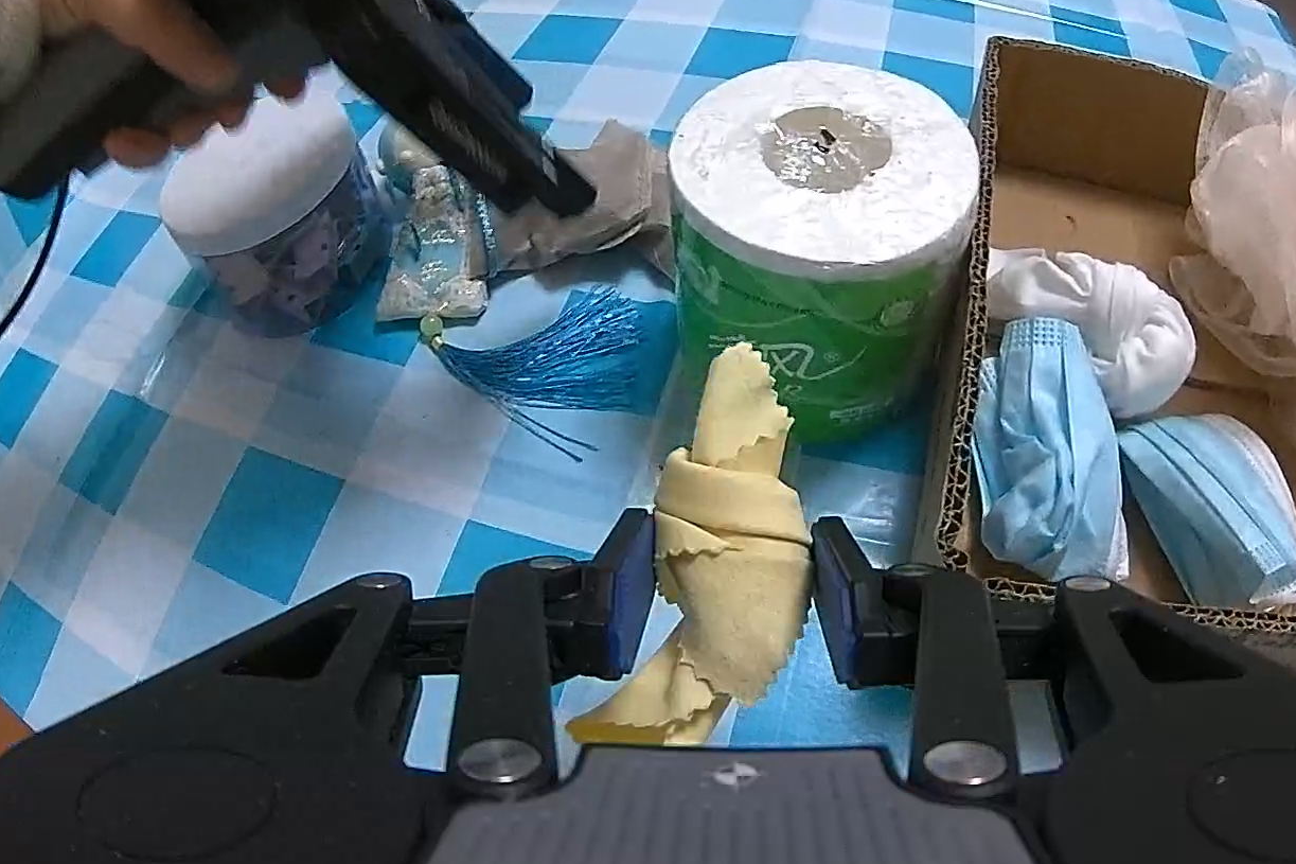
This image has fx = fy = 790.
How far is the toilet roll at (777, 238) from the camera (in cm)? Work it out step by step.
Physical size ≈ 8.5 cm
Endpoints: (674, 213), (952, 283)
Size in pixels = √((952 − 674)² + (283 − 213)²) = 287 px
Depth = focal length × physical size / size in pixels = 790 × 8.5 / 287 = 23.4 cm
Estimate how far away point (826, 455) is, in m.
0.281
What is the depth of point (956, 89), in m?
0.420
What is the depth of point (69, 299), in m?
0.334
